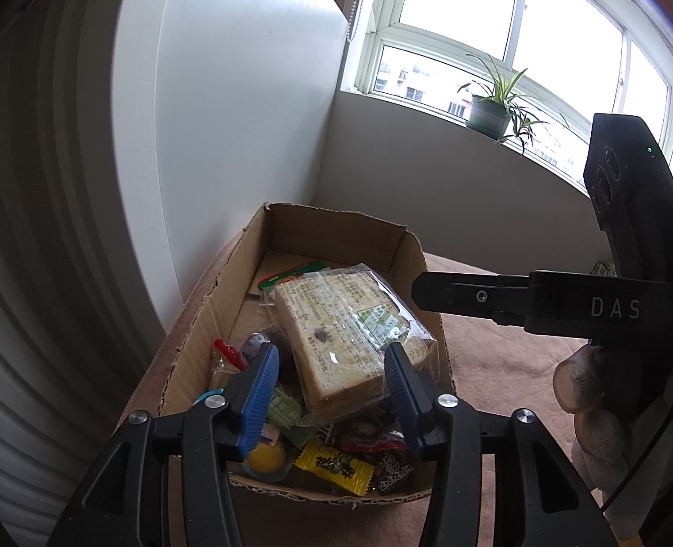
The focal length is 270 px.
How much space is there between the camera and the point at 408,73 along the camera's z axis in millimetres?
1102

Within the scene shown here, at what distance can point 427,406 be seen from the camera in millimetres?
74

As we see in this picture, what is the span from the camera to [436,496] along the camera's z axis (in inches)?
1.71

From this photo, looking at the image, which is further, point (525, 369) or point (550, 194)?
point (550, 194)

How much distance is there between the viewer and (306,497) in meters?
0.09

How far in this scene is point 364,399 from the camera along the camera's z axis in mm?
144

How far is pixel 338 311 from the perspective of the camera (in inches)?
7.21

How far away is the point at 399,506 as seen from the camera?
0.14m

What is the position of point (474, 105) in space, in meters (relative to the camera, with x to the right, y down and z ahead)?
(0.428, -0.521, 0.645)

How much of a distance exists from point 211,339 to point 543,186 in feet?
2.97

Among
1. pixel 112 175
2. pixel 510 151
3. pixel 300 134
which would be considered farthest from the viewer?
pixel 510 151

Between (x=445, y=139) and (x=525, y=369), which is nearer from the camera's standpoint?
(x=525, y=369)

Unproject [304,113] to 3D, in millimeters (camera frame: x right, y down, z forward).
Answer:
(-56, -291, 432)

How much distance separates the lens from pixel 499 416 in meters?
0.07

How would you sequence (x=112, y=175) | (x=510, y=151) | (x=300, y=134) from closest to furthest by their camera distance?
(x=112, y=175), (x=300, y=134), (x=510, y=151)

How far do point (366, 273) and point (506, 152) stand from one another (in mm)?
685

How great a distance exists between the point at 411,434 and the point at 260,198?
353 millimetres

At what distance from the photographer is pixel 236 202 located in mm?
286

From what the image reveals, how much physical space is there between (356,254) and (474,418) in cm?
25.8

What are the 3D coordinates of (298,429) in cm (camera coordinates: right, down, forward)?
(-2.3, 9.8, 15.0)

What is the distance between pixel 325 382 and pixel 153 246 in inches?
5.55

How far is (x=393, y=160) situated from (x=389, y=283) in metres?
0.51

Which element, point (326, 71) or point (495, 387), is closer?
point (495, 387)
